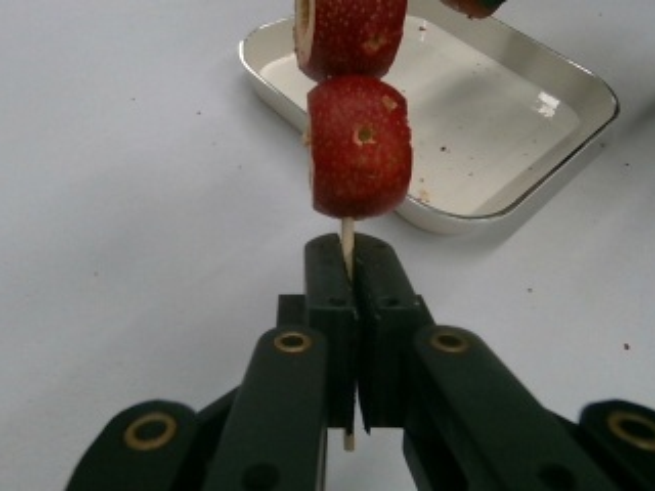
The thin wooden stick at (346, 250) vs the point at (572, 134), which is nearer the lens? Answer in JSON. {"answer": "thin wooden stick at (346, 250)"}
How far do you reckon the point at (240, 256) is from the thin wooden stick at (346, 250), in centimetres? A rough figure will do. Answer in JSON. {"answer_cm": 8}
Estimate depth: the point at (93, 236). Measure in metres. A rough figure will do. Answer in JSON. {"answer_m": 0.16}
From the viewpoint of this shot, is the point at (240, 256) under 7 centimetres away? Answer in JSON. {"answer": false}
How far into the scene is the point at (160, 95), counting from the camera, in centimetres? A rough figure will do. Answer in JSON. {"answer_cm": 21}
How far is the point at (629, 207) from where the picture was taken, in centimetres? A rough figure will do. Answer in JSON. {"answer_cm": 21}
